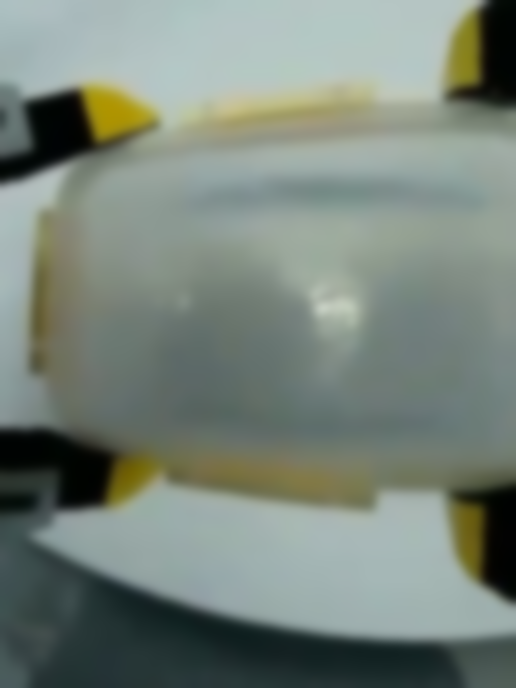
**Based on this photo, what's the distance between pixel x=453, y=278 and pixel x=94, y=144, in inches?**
That's roughly 4.3 inches.

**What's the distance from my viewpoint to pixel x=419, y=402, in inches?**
Roughly 3.7 inches from the viewpoint.

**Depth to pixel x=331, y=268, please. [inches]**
It's about 3.9 inches away.

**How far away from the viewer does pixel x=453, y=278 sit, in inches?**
I'd say 3.5 inches.

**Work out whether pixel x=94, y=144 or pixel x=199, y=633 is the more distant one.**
Probably pixel x=199, y=633.

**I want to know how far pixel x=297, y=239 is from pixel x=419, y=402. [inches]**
About 2.0 inches, straight-line.

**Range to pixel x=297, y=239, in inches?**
About 4.0 inches from the camera.

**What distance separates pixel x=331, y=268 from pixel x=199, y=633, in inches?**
Roughly 9.1 inches.

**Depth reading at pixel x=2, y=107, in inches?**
Its depth is about 3.0 inches.

